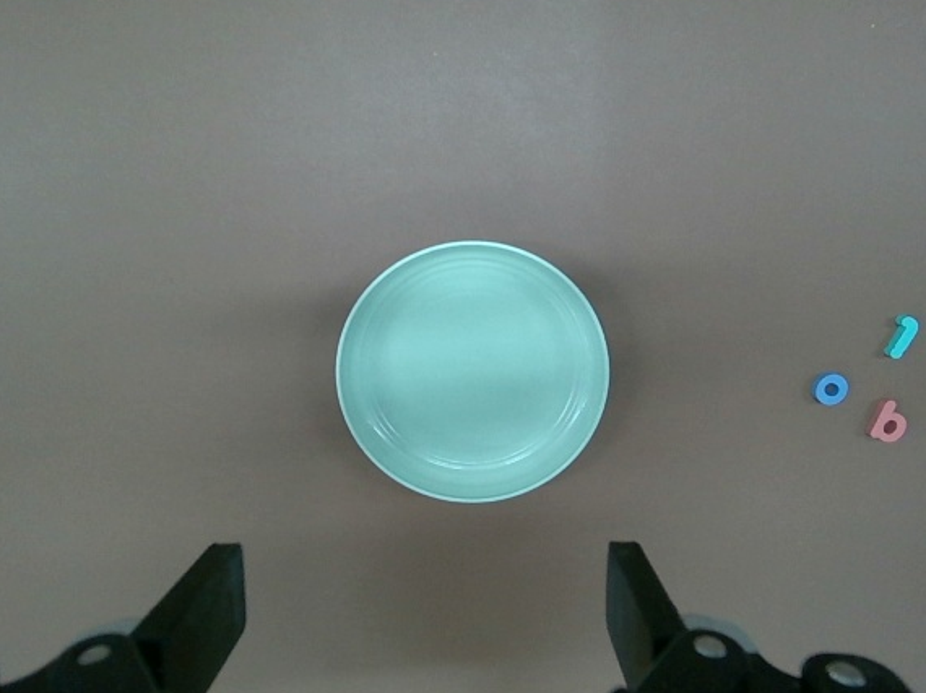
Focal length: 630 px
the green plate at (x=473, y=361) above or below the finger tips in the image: above
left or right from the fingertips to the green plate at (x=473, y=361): right
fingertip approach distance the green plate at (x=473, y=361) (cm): 31.2
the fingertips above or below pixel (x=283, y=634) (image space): above
